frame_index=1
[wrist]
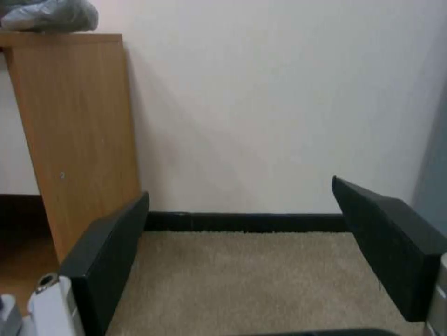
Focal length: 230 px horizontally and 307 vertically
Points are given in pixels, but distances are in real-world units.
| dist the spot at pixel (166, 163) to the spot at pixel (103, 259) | 24 in |
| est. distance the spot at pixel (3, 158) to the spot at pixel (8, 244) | 15 in |
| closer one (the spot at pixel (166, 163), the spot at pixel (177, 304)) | The spot at pixel (177, 304) |
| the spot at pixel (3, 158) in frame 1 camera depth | 12 in |
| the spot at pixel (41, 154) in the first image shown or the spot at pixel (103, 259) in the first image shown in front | The spot at pixel (103, 259) in the first image shown |
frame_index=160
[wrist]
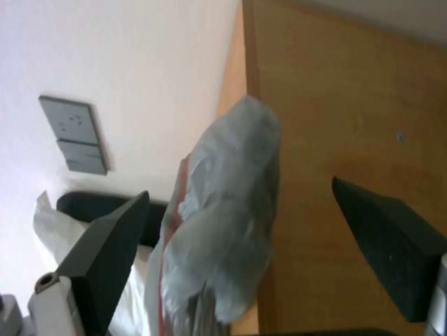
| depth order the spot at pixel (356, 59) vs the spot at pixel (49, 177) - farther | The spot at pixel (49, 177) |
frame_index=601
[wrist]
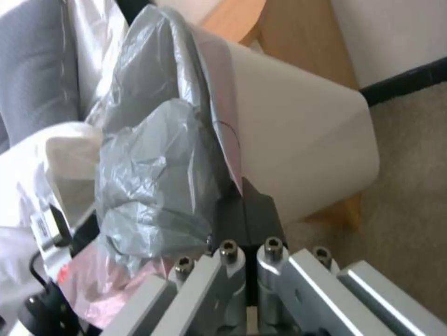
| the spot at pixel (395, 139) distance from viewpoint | 23 in |
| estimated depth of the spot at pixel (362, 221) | 22 in |
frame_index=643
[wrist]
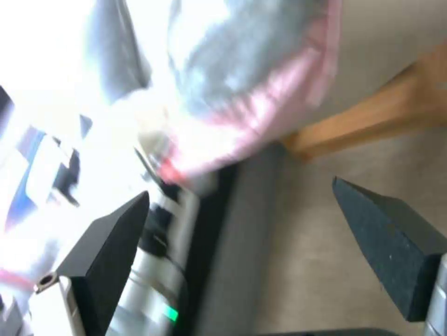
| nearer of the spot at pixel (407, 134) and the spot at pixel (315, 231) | The spot at pixel (407, 134) |
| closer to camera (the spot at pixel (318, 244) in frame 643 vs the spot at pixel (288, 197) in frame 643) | The spot at pixel (318, 244) in frame 643 |
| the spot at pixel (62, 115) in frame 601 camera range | 24 in |
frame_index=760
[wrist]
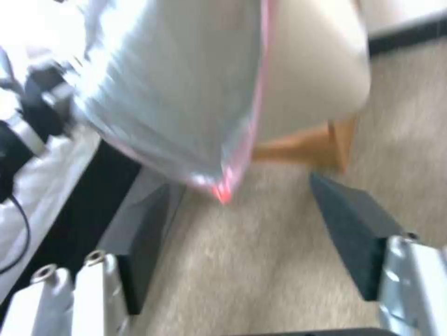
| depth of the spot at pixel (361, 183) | 20 in |
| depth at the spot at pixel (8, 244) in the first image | 22 in |
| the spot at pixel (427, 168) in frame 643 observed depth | 18 in |
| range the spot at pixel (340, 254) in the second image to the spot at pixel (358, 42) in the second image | 9 in |
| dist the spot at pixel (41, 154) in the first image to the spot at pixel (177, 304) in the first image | 15 in |
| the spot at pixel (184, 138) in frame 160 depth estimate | 19 in |
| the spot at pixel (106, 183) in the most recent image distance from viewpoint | 22 in |
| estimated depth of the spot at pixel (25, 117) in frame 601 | 24 in |
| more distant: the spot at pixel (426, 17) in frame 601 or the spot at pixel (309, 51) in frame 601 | The spot at pixel (426, 17) in frame 601 |
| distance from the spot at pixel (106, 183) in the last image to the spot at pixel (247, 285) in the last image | 16 in |
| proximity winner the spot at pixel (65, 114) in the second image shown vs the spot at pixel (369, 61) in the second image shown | The spot at pixel (369, 61) in the second image shown |
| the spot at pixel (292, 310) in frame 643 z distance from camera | 25 in |
